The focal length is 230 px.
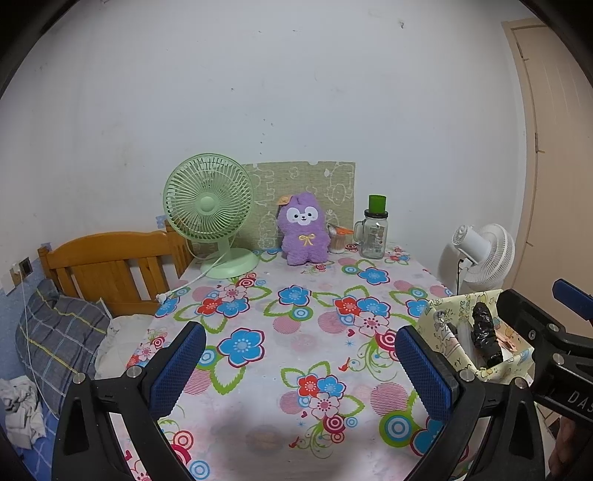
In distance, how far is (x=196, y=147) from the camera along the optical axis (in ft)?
1.959

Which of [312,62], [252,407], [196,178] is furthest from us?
[312,62]

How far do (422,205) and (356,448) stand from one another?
2.672ft

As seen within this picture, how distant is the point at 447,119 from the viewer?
2.032 feet

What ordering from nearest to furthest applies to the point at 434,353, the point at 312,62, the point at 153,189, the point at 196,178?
the point at 434,353, the point at 196,178, the point at 312,62, the point at 153,189

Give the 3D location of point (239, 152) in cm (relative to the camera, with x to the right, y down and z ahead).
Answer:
(-18.1, -32.5, 62.7)

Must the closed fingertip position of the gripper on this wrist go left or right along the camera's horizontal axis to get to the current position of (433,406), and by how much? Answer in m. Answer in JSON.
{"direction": "right", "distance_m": 0.052}

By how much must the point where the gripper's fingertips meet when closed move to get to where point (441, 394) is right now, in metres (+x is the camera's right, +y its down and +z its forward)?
(0.051, 0.014, -0.072)

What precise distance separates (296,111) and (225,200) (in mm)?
376

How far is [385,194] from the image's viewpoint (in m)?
0.732

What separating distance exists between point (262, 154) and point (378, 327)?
57.4 cm

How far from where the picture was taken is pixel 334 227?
0.713m

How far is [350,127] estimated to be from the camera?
24.72 inches

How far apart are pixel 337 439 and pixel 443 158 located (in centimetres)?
92.2

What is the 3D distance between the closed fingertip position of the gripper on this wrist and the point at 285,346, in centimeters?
26.1

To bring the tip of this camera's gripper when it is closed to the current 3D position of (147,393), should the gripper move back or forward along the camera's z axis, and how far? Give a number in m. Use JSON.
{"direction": "back", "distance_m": 0.075}

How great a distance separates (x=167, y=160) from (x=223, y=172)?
32.0cm

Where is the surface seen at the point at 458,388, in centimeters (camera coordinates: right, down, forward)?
(5.7, 4.7, 5.7)

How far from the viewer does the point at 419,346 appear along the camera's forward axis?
0.086m

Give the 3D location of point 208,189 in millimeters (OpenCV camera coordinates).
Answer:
(-197, -151, 454)

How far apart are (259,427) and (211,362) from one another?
144 mm

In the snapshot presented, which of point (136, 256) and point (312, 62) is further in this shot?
point (136, 256)

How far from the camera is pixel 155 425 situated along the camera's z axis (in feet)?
0.139

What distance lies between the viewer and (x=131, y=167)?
577mm

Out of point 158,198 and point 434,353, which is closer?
point 434,353

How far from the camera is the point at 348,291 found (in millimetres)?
512

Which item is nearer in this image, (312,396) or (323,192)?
(312,396)
